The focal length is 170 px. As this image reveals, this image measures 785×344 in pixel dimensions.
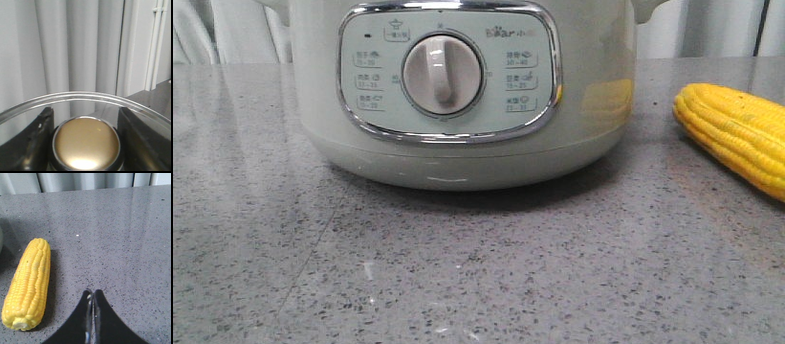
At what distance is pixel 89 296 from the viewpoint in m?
0.10

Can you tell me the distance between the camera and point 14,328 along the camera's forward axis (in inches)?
8.47

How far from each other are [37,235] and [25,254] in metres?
0.12

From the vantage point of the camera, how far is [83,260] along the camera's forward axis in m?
0.32

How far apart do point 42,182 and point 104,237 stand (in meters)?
0.33

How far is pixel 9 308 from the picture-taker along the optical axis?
205 mm

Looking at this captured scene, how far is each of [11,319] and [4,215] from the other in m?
0.35

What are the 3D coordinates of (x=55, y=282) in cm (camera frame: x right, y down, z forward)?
(-4.9, 3.9, 28.7)

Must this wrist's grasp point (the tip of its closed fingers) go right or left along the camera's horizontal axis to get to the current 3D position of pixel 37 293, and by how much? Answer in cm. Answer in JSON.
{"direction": "left", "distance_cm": 6.5}

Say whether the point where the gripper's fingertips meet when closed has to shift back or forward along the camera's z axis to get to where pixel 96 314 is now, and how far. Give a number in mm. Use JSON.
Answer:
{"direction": "back", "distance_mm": 31}

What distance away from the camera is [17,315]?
20.1cm

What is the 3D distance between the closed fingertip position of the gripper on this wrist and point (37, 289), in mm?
127

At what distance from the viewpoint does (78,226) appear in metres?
0.41

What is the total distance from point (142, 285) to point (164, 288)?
3.2 centimetres

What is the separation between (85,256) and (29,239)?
135mm

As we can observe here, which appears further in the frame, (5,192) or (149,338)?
(5,192)

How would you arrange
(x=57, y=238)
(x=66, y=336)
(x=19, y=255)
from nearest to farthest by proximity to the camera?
1. (x=66, y=336)
2. (x=19, y=255)
3. (x=57, y=238)

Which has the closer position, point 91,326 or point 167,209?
point 91,326

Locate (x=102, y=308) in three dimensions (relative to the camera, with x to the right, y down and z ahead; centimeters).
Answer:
(0.9, 2.5, 8.9)

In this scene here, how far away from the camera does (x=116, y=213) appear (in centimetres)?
43.9

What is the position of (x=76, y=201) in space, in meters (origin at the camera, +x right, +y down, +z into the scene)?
(-0.027, -0.166, 0.508)

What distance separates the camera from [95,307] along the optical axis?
92 millimetres

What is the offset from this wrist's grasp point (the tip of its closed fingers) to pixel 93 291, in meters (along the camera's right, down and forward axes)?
(0.006, 0.021, 0.147)

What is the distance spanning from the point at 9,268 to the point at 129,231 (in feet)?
0.82

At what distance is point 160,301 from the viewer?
0.802ft

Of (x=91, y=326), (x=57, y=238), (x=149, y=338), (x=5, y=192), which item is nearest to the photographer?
(x=91, y=326)

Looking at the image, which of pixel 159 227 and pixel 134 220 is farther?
pixel 134 220
